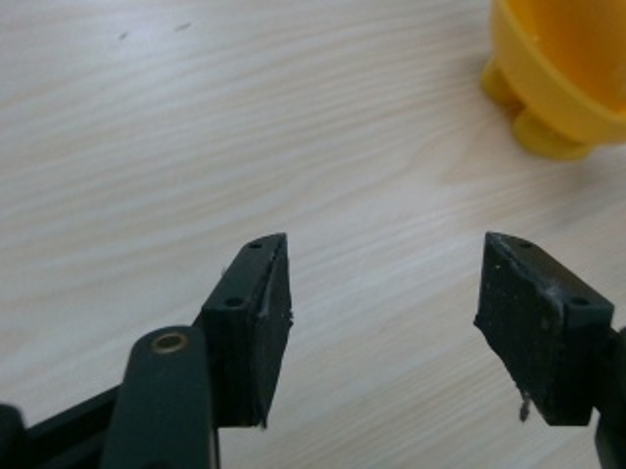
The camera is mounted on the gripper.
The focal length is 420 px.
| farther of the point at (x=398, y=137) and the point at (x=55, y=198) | the point at (x=398, y=137) |
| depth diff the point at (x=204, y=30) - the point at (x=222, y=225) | 4.9 cm |
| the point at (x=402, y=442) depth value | 16.0 cm |
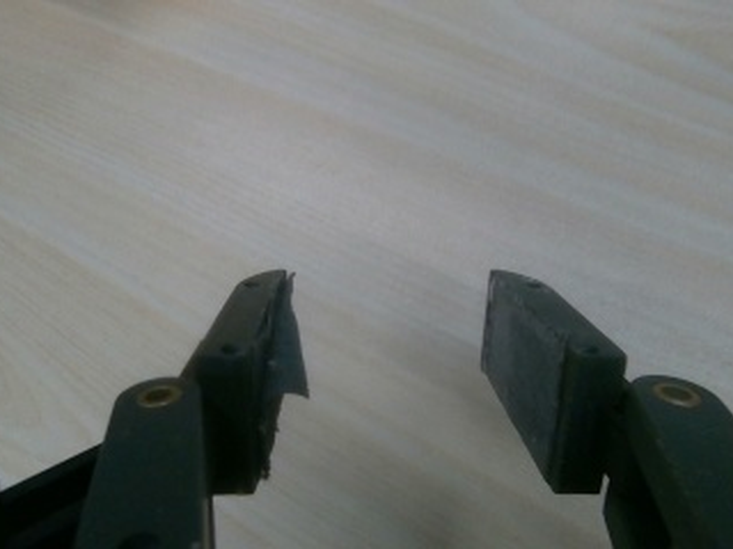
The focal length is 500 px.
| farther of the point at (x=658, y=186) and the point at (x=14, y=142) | the point at (x=14, y=142) |
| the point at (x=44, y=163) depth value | 16.5 cm |
